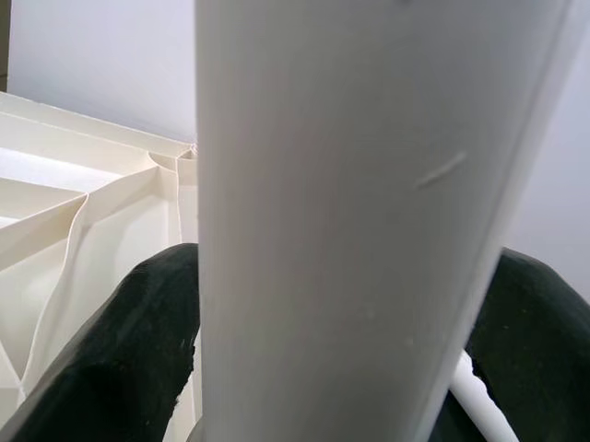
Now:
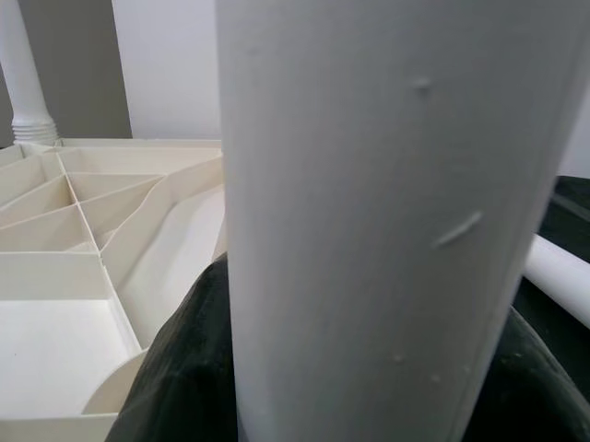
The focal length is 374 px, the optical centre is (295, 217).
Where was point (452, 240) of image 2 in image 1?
moved
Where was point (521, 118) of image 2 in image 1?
out of view
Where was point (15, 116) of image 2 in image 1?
out of view
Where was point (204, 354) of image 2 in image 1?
on the gripper
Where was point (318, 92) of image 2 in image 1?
out of view
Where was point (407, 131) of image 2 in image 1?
out of view
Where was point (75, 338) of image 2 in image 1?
out of view
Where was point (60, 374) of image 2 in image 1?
out of view
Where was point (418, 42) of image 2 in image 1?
out of view
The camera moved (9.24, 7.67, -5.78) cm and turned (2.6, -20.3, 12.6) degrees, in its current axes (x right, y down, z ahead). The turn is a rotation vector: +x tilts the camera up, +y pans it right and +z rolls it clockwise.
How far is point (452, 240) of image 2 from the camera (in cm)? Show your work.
Match in image 1: it moved, so can't triangulate
Depth ~ 5.3 cm
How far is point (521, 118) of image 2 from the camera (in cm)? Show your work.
Match in image 1: out of view, so can't triangulate
Depth ~ 4.8 cm
